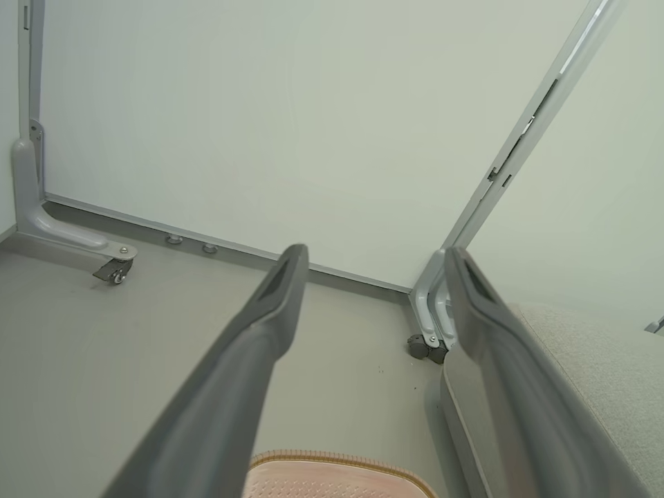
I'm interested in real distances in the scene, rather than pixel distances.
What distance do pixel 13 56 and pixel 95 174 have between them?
27.8cm

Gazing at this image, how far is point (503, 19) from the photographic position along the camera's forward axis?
629 mm

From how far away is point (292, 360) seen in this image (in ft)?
2.468

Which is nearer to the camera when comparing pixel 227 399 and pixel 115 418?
pixel 227 399

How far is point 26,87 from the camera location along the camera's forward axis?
1.894 feet

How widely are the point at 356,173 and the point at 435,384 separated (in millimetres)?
553

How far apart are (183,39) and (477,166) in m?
0.683

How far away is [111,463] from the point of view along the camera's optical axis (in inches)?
19.85

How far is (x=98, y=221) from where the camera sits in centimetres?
86.0

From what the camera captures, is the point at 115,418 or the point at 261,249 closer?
the point at 115,418

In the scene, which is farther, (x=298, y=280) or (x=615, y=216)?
(x=615, y=216)

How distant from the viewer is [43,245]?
76.9cm

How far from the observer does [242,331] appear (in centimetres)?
7.3

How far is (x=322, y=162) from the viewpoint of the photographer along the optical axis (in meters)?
0.781

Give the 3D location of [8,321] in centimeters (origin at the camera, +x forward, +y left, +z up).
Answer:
(61.7, 55.9, -12.5)

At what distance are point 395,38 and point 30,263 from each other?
2.837 ft

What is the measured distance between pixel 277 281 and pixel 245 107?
701mm

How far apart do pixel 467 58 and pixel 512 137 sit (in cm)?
22.4

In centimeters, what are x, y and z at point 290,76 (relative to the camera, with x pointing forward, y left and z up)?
(67.8, 8.1, 34.6)

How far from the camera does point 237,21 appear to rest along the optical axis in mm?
622

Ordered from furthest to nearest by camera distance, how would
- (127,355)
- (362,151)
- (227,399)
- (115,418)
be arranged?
(362,151)
(127,355)
(115,418)
(227,399)

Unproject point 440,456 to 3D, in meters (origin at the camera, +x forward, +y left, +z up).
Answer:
(0.679, -0.221, -0.424)

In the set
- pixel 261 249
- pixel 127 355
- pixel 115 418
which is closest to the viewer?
pixel 115 418
